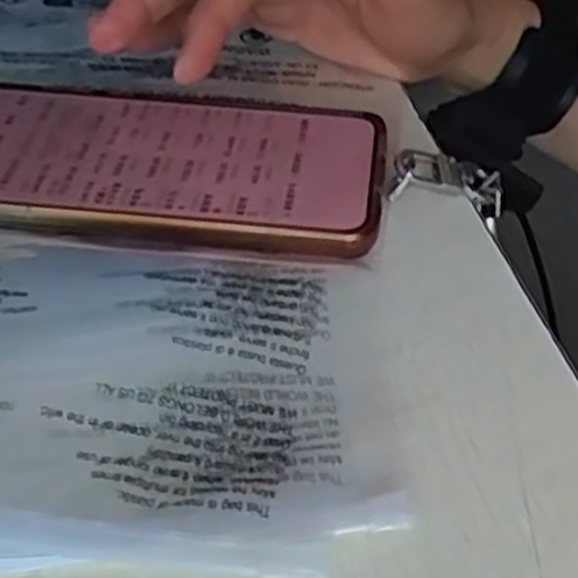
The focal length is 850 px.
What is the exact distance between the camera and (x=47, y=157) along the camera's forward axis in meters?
0.310

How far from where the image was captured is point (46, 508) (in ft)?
0.685

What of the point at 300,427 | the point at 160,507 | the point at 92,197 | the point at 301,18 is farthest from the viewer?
the point at 301,18

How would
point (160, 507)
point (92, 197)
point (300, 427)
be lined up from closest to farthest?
point (160, 507), point (300, 427), point (92, 197)

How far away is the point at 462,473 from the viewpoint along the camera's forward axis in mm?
225

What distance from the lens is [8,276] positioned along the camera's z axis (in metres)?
0.262

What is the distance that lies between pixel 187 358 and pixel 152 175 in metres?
0.089

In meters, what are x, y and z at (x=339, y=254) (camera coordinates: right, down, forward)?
(0.017, -0.011, 0.288)

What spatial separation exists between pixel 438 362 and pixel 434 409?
18mm

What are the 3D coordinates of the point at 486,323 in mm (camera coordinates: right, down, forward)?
(62, 11, 267)

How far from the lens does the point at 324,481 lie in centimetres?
21.7

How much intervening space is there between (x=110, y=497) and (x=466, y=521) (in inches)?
3.59

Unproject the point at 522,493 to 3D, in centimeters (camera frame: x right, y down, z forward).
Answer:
(6.2, 5.4, 22.0)

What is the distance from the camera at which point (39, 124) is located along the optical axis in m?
0.330

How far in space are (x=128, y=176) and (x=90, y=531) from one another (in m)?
0.139

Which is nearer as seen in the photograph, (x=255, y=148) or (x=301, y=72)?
(x=255, y=148)

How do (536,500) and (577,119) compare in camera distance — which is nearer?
(536,500)

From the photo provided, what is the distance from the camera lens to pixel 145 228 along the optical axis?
291 millimetres

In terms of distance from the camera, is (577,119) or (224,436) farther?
(577,119)

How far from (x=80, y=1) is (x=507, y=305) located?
0.277 m

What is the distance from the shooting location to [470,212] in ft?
1.012

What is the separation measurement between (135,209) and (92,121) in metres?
0.058

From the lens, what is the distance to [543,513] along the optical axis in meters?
0.216
